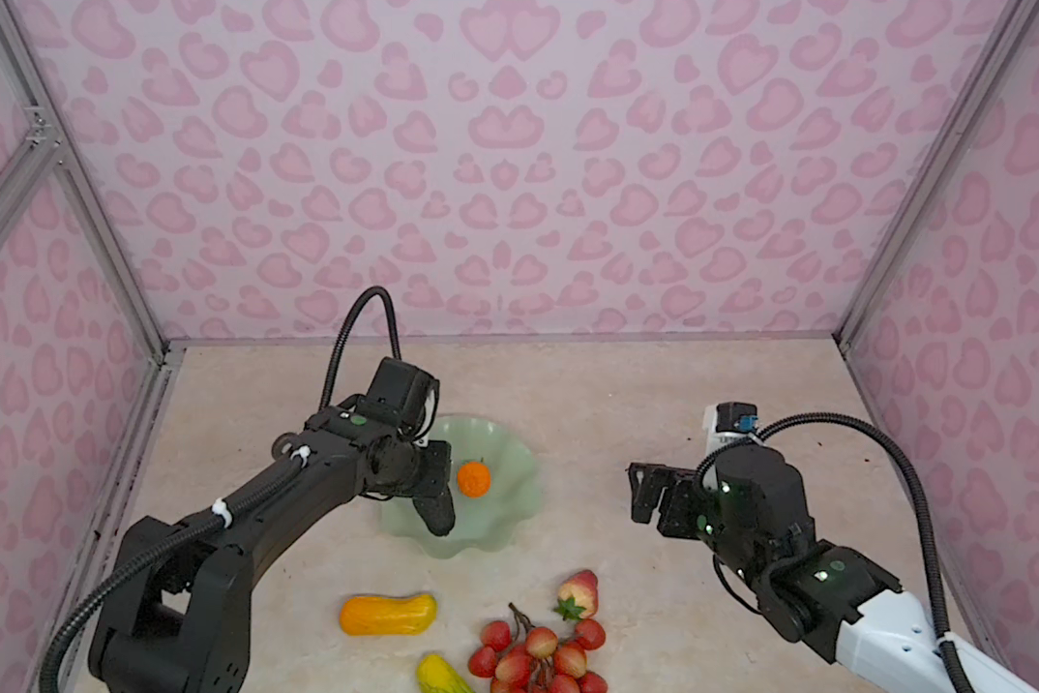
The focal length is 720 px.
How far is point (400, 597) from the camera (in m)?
0.92
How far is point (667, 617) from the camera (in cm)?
92.2
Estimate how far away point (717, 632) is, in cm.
91.1
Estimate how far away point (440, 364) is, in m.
1.21
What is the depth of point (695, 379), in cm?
118.6
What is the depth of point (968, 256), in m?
0.99
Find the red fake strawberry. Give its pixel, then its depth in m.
(578, 594), 0.888 m
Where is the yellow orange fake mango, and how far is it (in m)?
(411, 614), 0.888 m
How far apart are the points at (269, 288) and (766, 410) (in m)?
0.82
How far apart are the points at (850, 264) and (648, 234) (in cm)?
34.0
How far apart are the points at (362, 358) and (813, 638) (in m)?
0.82
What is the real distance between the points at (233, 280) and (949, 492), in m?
1.12
